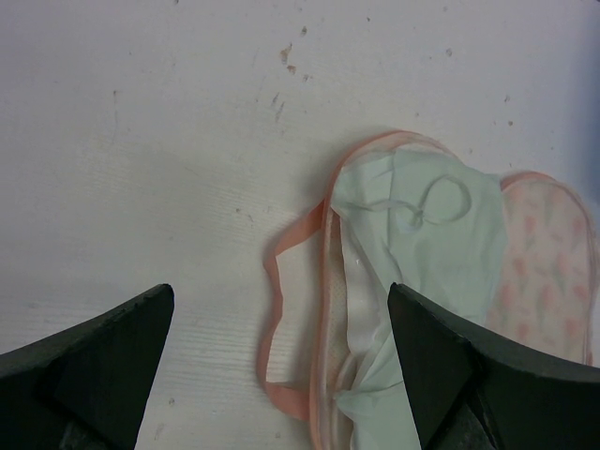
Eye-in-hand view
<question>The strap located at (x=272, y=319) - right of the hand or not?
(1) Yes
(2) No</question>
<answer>2</answer>
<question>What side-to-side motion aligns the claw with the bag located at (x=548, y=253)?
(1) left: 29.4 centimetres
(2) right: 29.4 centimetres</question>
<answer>2</answer>
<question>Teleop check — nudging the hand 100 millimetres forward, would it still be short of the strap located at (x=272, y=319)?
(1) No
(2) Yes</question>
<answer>1</answer>
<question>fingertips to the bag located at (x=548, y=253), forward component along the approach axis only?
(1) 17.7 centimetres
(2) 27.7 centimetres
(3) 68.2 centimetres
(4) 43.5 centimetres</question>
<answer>1</answer>
